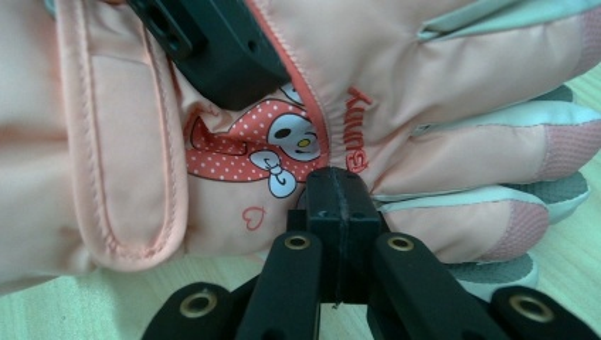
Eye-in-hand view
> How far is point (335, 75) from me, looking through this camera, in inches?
I'd say 3.1 inches.
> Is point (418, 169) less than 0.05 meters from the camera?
nope
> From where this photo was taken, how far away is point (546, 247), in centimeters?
Looks like 11.7 centimeters.
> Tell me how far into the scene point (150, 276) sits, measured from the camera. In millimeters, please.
Around 126 millimeters.
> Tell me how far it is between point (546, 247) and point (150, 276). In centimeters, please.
It comes to 15.7 centimeters.
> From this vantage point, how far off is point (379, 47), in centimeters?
Point (379, 47) sits about 7.7 centimeters away.
